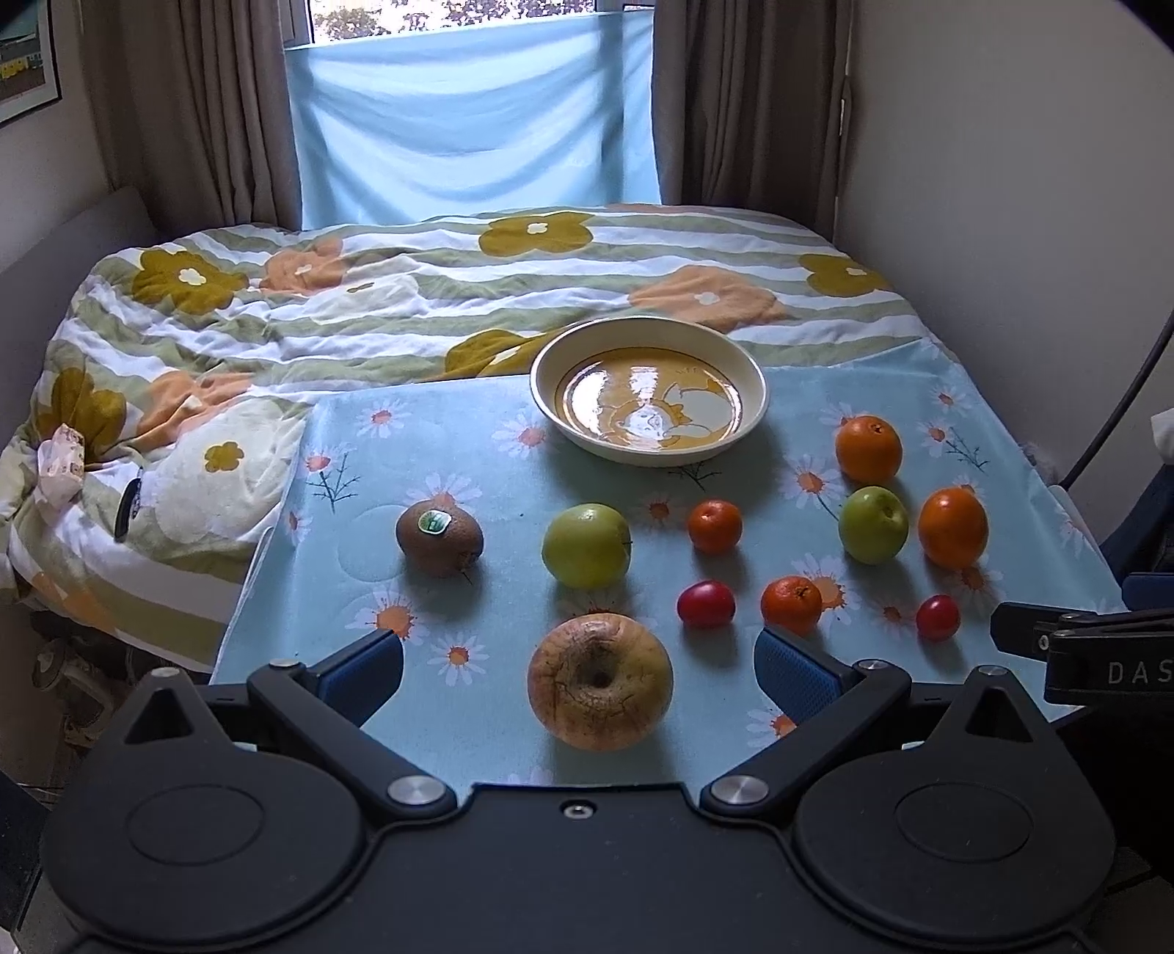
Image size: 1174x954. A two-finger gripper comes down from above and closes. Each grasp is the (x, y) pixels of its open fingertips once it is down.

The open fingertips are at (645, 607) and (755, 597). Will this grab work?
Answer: Yes

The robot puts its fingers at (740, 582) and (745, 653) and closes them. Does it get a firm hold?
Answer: No

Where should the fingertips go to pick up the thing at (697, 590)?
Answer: [[702, 649], [704, 579]]

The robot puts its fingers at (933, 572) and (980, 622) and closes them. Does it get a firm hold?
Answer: No

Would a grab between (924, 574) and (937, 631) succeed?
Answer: No

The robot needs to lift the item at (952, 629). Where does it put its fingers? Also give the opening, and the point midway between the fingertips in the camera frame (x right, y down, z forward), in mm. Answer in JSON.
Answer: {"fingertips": [[908, 598], [958, 651]], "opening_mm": 53, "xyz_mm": [240, 78, 307]}

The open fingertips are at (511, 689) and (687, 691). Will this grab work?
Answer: Yes

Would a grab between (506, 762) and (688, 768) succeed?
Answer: No

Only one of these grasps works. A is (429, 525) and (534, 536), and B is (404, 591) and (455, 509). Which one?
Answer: B

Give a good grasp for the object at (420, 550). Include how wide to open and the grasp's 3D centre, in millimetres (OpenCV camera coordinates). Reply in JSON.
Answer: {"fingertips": [[392, 542], [495, 556]], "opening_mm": 75, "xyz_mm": [-91, 27, 359]}

